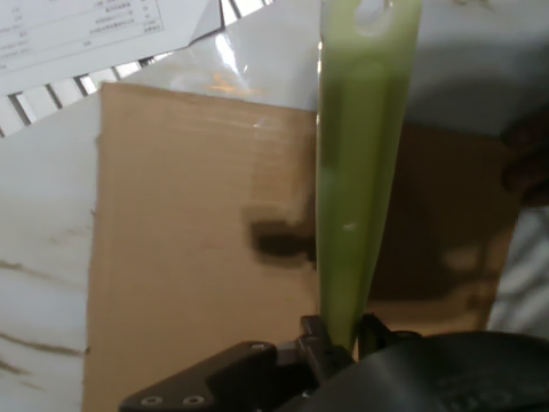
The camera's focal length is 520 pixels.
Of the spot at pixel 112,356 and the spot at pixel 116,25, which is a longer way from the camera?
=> the spot at pixel 112,356
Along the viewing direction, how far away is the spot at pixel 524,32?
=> 0.343 metres
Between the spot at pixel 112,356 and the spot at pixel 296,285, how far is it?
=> 0.150 metres
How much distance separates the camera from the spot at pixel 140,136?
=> 0.349 metres
